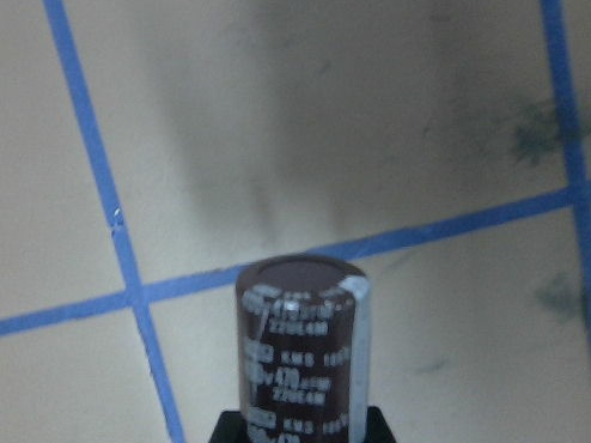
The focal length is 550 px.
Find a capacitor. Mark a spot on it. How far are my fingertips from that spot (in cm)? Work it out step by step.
Where the fingertips would meet: at (294, 441), depth ≈ 16.0 cm
Capacitor: at (300, 303), depth ≈ 11.8 cm
Ahead = object depth - fingertip depth = 11.8 - 16.0 = -4.2 cm
Right of the fingertips ≈ -0.2 cm
Down from the fingertips ≈ -4.5 cm
Straight-line distance = √(ahead² + right² + down²) = √((-4.2)² + (-0.2)² + (-4.5)²) = 6.2 cm
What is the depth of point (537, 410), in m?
0.312
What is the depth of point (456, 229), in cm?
29.5
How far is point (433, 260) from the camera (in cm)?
29.9
